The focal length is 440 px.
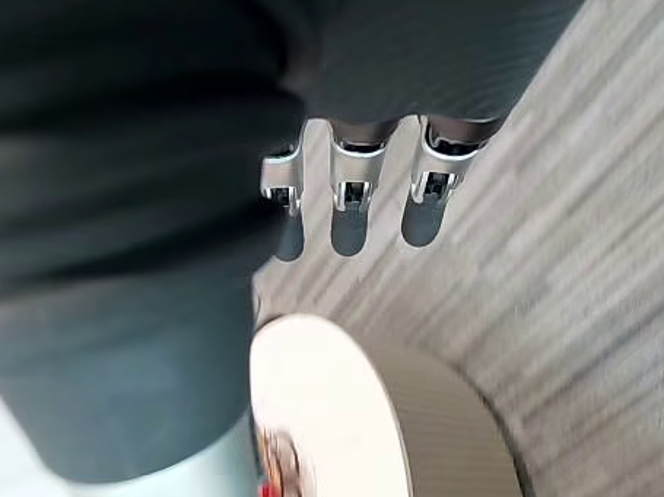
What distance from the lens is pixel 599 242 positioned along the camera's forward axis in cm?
67.6

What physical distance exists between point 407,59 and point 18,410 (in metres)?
0.082

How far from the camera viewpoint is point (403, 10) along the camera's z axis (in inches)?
2.61

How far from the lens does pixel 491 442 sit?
0.643 meters

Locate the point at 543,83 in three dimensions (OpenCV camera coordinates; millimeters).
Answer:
(383, -296, 845)

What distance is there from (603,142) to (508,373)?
0.393 m

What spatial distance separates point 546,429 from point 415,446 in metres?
0.234

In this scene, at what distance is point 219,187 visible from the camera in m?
0.061

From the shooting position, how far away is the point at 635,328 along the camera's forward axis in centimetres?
60.0

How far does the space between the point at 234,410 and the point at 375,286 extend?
3.240 feet

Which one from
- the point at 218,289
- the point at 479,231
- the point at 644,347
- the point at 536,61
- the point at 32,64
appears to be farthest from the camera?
the point at 479,231

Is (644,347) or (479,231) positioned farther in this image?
(479,231)

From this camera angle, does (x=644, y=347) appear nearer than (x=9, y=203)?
No

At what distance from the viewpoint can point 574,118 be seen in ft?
2.542

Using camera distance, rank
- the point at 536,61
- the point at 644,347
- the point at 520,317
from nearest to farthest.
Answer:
the point at 536,61 < the point at 644,347 < the point at 520,317

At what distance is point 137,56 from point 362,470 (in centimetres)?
59.6

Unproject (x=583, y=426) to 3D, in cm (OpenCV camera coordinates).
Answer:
(34.7, 24.8, 60.7)

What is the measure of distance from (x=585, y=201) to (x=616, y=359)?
247 millimetres

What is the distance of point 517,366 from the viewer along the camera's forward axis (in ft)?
2.325

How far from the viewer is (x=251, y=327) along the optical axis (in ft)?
0.251

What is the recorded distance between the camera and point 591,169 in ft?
2.368

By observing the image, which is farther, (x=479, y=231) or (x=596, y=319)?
(x=479, y=231)

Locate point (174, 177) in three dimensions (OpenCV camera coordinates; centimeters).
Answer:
(-2.0, -0.9, 5.6)
